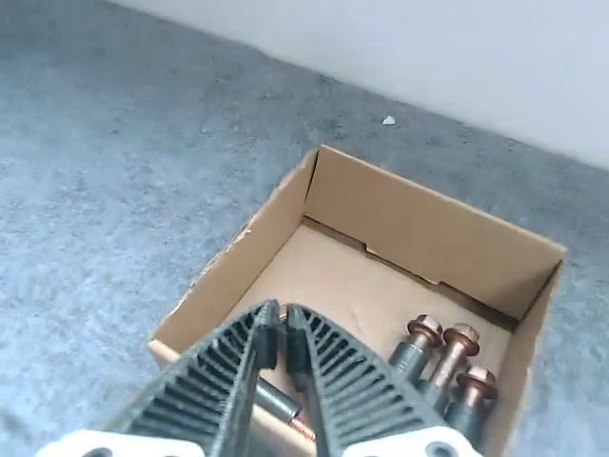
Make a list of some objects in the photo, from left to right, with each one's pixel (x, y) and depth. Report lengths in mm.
1. dark metal sleeve: [279, 404]; 212 mm
2. cardboard box: [363, 246]; 282 mm
3. dark metal sleeve: [408, 359]; 222 mm
4. copper bolt: [425, 331]; 232 mm
5. dark metal sleeve: [437, 396]; 211 mm
6. copper bolt: [461, 340]; 230 mm
7. dark metal sleeve: [469, 422]; 205 mm
8. copper bolt: [478, 384]; 216 mm

